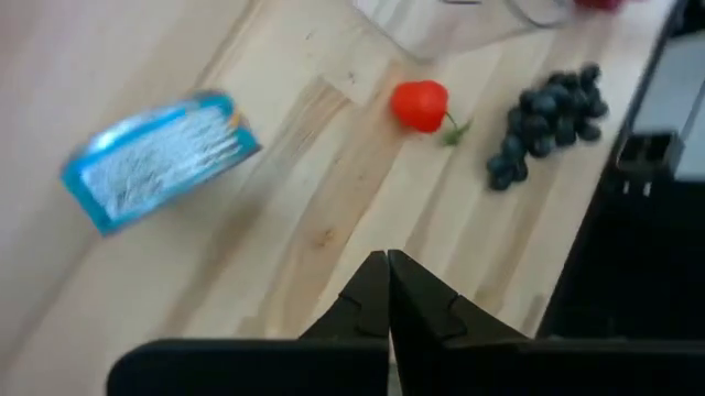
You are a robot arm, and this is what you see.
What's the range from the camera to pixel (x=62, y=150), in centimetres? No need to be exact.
around 19 cm
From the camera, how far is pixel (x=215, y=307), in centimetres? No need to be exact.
around 23 cm
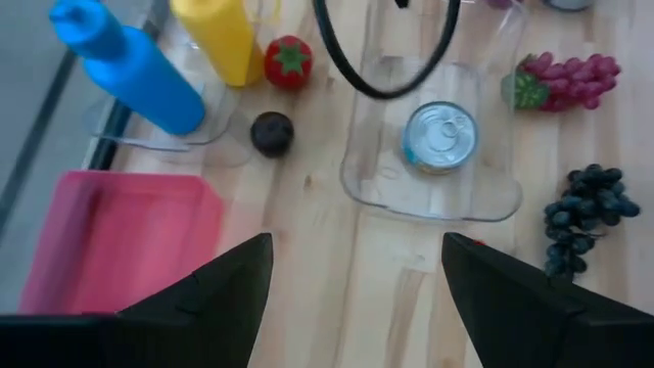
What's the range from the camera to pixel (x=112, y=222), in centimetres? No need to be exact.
around 43 cm
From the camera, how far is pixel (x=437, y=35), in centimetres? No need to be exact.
around 47 cm
